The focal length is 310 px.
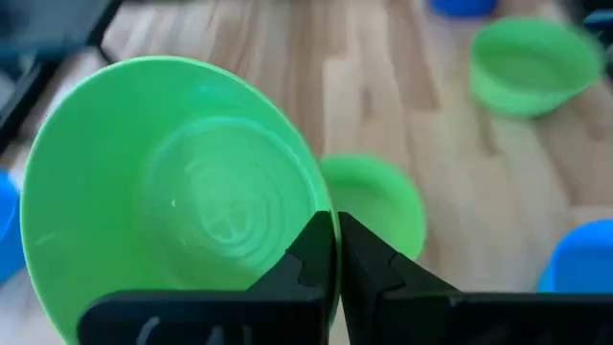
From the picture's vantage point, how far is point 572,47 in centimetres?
30.5

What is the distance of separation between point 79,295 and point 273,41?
0.38m

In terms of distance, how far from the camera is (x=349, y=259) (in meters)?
0.08

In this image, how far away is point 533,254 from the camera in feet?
0.81

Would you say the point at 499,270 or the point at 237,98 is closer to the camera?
the point at 237,98

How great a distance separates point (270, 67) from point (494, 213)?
0.30m

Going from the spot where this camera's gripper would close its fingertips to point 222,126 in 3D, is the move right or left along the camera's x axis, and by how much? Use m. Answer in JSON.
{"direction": "left", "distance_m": 0.045}

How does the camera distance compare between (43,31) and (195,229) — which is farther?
(43,31)

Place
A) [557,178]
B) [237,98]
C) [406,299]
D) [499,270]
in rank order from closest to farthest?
[406,299] → [237,98] → [499,270] → [557,178]

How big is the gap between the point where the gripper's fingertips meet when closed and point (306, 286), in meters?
0.05

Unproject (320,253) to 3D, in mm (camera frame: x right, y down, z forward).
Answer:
(3, 18, 73)

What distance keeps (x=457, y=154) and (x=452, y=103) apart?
0.214ft

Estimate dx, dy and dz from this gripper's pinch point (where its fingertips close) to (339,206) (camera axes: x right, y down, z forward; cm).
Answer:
(1.8, 0.8, 17.2)

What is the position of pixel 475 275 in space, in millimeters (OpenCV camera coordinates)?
(132, 78, 244)

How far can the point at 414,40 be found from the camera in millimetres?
387

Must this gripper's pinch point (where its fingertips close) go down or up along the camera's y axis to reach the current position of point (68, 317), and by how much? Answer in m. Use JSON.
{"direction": "down", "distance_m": 0.034}

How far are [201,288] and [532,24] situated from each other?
39.0 centimetres

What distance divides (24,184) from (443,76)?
14.59 inches

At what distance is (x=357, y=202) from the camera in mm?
279

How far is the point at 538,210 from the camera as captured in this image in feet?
0.86

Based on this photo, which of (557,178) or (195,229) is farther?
(557,178)

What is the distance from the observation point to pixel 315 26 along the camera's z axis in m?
0.43

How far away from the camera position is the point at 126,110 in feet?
0.40

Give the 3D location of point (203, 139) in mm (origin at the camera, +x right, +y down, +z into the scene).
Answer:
(-44, -16, 130)

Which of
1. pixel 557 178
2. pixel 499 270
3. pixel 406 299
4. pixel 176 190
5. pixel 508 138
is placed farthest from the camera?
pixel 508 138

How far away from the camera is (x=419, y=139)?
314 mm

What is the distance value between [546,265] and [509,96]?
0.15 meters
